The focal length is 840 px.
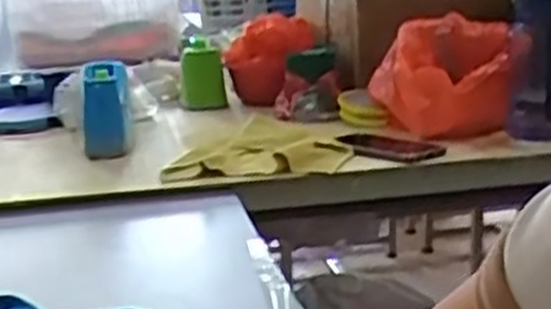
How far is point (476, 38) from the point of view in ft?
3.883

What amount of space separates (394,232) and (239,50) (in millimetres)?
1517

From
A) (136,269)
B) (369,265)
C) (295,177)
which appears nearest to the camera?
(136,269)

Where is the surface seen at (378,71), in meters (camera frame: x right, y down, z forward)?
(0.150, -0.121, 1.219)

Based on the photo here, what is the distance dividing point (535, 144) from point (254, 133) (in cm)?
38.1

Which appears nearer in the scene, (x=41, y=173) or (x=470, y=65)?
(x=41, y=173)

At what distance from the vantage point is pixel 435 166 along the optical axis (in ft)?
3.451

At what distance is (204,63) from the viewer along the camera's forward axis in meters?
1.416

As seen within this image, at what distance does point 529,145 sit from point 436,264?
1749 mm

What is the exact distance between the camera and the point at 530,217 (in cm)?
29.4

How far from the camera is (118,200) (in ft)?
3.172

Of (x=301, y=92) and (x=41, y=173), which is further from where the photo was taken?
(x=301, y=92)

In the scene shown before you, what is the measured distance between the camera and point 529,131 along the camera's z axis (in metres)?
1.062

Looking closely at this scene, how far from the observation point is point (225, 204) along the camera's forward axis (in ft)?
3.194

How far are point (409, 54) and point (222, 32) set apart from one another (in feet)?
3.839

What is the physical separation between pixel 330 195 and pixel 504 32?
37.3cm

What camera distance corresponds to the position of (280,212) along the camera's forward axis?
3.534ft

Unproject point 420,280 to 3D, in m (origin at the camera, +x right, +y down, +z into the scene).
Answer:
(0.480, 0.417, 2.761)

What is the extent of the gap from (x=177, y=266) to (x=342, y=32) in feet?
1.803

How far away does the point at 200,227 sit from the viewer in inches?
37.34

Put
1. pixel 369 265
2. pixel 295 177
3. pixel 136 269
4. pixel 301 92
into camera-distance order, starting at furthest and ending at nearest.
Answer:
pixel 369 265
pixel 301 92
pixel 295 177
pixel 136 269

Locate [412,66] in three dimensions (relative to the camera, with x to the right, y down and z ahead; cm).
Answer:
(18.8, -12.0, 114.6)

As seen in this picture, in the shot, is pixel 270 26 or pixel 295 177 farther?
pixel 270 26
